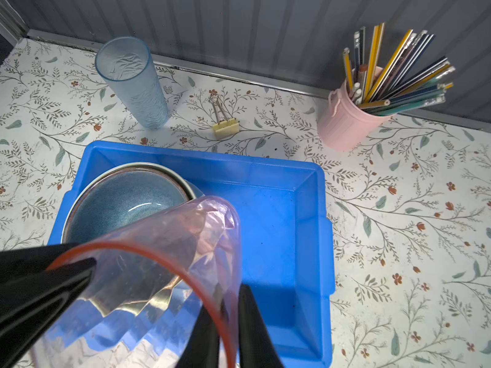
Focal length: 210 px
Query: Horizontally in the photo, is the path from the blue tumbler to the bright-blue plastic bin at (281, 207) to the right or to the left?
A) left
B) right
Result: B
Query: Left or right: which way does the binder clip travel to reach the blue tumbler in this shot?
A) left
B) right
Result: A
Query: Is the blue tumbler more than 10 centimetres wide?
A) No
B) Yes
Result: A
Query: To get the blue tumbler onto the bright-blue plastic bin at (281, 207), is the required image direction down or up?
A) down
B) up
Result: A
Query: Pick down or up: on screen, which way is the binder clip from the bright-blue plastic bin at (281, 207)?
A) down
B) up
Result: B
